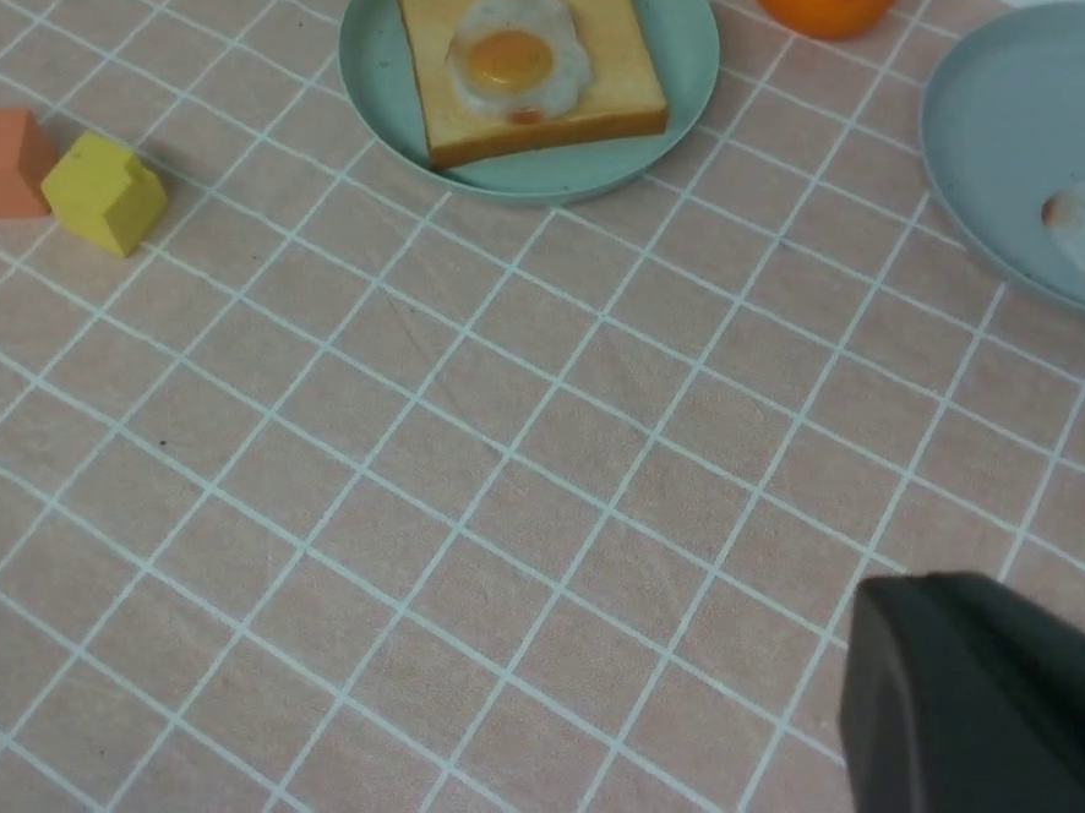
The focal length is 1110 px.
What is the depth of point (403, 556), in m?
0.450
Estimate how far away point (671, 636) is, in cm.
43.4
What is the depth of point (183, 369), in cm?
49.1
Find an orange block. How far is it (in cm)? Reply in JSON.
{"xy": [1, 156], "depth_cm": 50.2}
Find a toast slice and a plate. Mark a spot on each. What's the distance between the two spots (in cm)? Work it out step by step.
Toast slice: pixel (622, 107), depth ≈ 52.4 cm
Plate: pixel (551, 178), depth ≈ 53.4 cm
Offset in the image plane ≈ 4.5 cm
Depth offset = 53.4 − 52.4 = 1.0 cm
Distance = √(offset in the image plane² + depth offset²) = √(4.5² + 1.0²) = 4.6 cm
